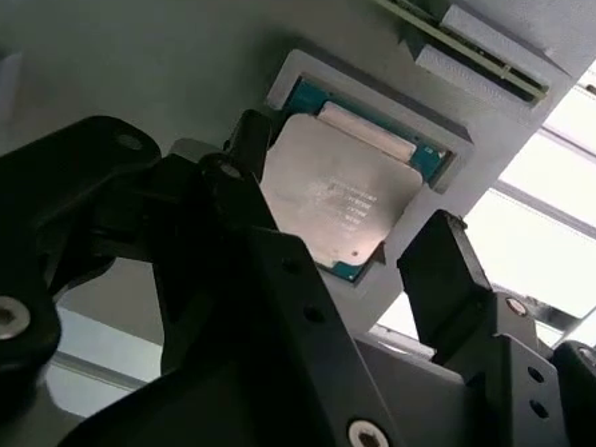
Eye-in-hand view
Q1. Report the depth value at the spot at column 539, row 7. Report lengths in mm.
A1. Around 133 millimeters.

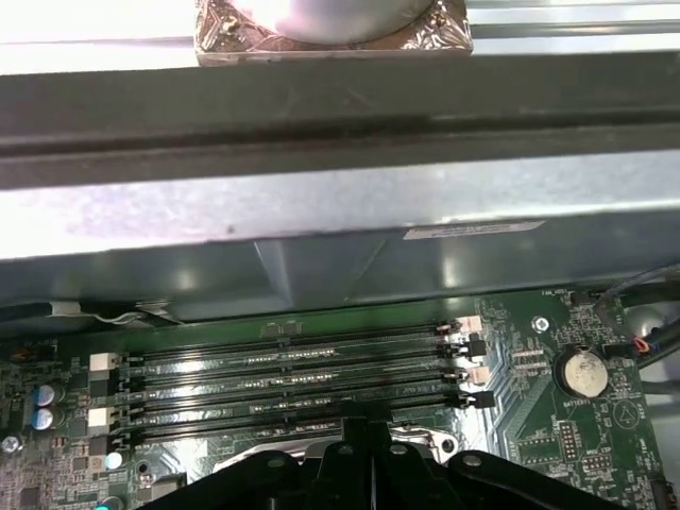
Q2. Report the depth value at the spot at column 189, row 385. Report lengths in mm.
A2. Around 178 millimeters.

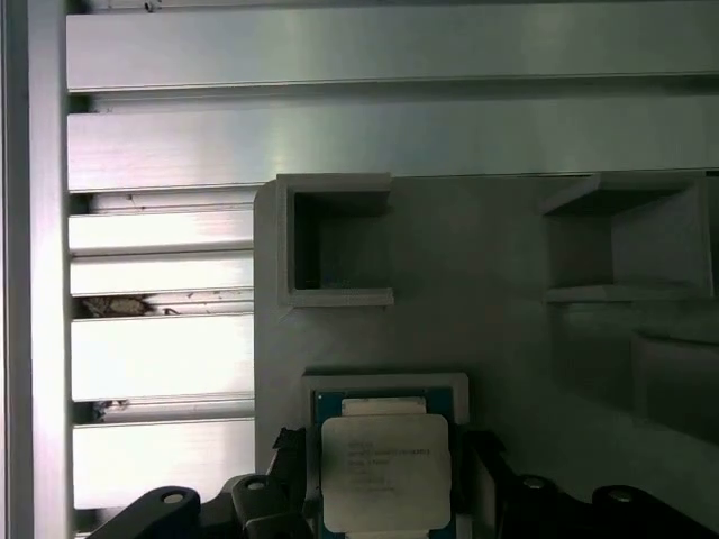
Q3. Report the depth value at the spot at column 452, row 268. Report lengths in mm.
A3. Around 165 millimeters.

